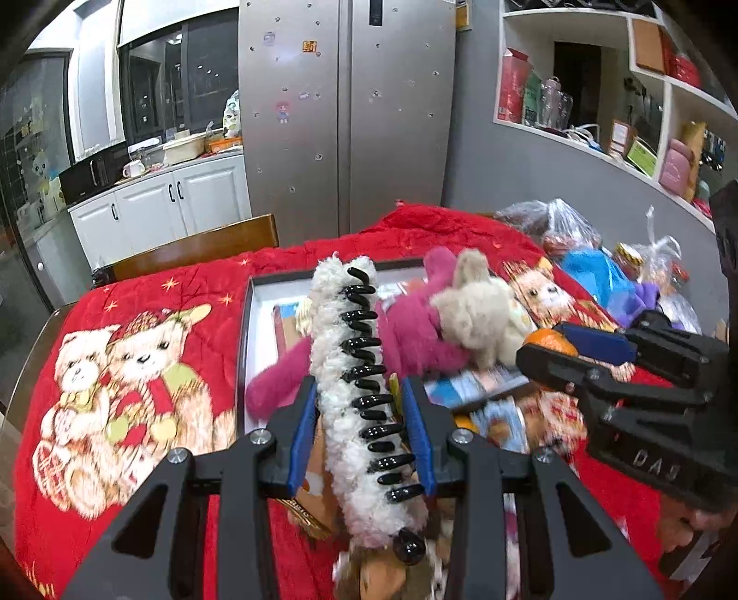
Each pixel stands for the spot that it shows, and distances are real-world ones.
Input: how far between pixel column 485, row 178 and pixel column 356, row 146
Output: ~22 inches
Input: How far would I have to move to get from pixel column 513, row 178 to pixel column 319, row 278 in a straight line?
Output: ~41 inches
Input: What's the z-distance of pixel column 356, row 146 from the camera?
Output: ~41 inches
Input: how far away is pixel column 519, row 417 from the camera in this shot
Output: ~7 inches
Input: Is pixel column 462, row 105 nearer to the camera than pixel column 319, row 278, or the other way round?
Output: Pixel column 319, row 278
